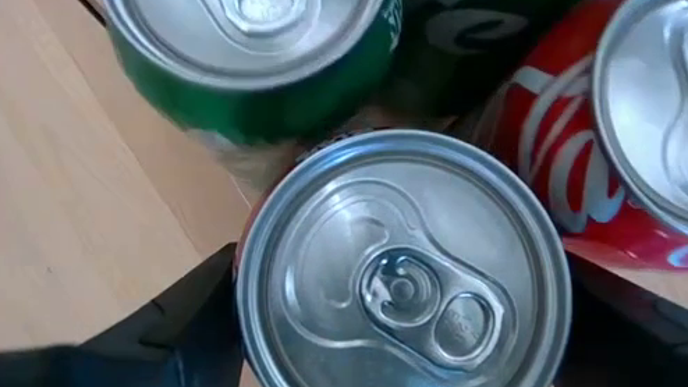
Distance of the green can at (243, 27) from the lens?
0.081 m
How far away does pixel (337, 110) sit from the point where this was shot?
0.095 m
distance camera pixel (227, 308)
0.085 m
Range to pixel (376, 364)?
0.073 m
